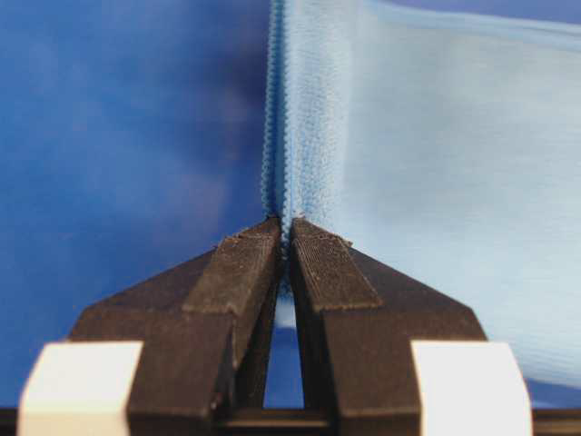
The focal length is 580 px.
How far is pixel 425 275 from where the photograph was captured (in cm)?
11.2

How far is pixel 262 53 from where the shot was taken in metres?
0.23

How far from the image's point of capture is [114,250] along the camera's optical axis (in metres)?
0.22

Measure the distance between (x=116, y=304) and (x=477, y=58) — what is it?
16.4 centimetres

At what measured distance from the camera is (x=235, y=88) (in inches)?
9.01

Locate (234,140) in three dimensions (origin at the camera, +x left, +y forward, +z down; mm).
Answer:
(18, 224, -29)

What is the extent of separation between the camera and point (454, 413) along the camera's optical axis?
0.08 metres

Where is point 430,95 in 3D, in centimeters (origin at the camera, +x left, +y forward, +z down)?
(-5.4, 20.7, -4.3)

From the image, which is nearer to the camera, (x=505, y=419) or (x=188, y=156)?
(x=505, y=419)

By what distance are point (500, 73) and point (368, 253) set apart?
0.11 m

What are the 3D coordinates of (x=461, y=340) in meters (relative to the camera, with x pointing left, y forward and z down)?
(-0.028, 0.089, 0.019)

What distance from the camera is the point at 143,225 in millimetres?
220

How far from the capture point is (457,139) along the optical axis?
0.671ft

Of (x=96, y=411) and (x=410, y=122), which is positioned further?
(x=410, y=122)

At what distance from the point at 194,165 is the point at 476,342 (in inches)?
6.05

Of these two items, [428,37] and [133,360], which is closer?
[133,360]

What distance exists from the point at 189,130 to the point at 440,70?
0.10m

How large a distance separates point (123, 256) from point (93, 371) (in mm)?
133

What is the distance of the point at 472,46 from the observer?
0.21 metres

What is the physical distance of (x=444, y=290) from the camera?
0.10m
